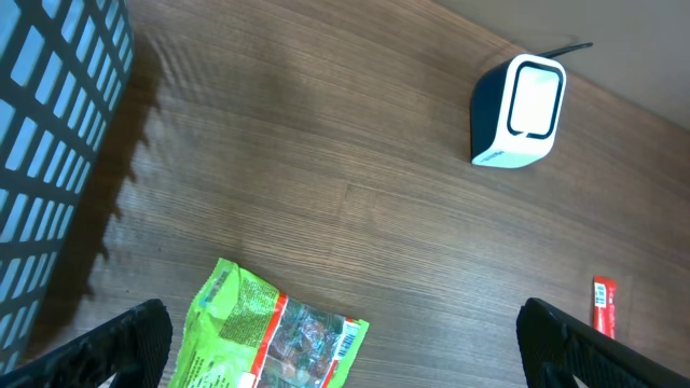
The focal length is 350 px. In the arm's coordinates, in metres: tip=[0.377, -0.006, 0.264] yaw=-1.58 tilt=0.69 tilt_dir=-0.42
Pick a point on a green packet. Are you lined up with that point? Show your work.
Green packet: at (262, 343)
Where the gripper would land if lowered vertically: (259, 269)
Gap right in the picture: about 0.004 m
Gap up in the picture: about -0.065 m
Picture right, in the arm's axes = (cos(yaw), sin(yaw)) = (cos(-1.58), sin(-1.58)) = (-0.009, -1.000)
Picture up, in the arm's axes = (-sin(yaw), cos(yaw)) = (1.000, -0.009)
Move = gap right * picture right + gap up * picture up = 0.004 * (-0.009, -1.000) + (-0.065) * (1.000, -0.009) = (-0.065, -0.003) m
Goal = tip + move = (0.377, -0.006) + (-0.065, -0.003) = (0.312, -0.009) m
Distance to move = sqrt((-0.065)^2 + (-0.003)^2) = 0.065 m
Lined up (within 0.02 m)? 0.065 >= 0.02, so no
